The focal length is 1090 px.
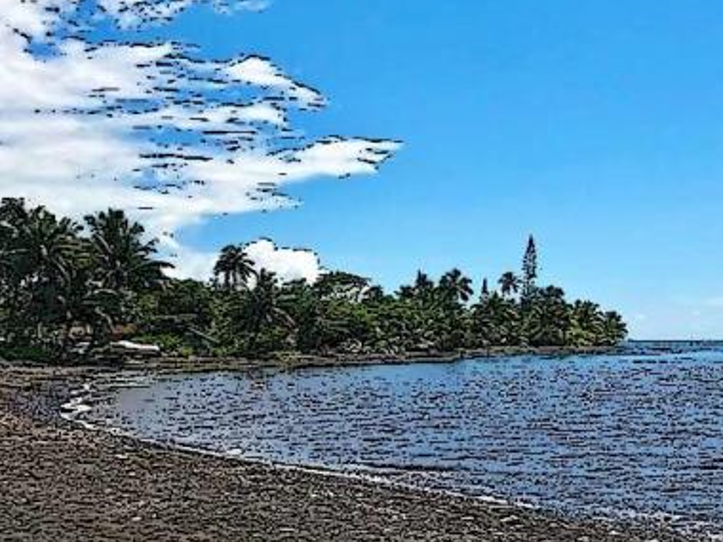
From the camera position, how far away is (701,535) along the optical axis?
15.6 metres

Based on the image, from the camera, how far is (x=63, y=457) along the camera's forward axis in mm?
23791

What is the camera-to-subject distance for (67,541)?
1453 cm

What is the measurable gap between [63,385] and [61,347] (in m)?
23.9

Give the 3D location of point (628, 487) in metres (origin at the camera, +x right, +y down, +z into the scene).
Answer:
(5.27, 4.29, 21.11)

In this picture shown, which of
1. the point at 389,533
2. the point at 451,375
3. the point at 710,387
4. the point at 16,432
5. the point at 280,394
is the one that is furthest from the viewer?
the point at 451,375

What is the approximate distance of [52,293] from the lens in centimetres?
7753

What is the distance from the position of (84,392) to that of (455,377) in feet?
91.6

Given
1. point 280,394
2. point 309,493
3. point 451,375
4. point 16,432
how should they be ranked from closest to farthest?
point 309,493 < point 16,432 < point 280,394 < point 451,375

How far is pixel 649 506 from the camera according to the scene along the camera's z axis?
18614 millimetres

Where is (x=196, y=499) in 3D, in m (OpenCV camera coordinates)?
(-2.63, 3.72, 18.36)

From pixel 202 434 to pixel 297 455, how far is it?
632 centimetres

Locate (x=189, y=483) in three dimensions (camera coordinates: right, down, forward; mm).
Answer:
(-3025, 3820, 20208)

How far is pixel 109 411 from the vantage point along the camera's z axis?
40.7 metres

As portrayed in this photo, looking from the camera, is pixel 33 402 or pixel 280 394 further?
pixel 280 394

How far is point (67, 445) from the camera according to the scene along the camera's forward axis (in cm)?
2626

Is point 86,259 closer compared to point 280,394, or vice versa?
point 280,394

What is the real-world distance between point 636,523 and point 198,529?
6599 millimetres

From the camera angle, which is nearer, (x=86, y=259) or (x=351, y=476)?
(x=351, y=476)

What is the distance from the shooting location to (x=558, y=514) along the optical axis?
17.6m

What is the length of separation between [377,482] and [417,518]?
4880 mm

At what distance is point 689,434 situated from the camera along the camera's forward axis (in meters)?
32.4

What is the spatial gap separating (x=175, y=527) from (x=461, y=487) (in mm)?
7070
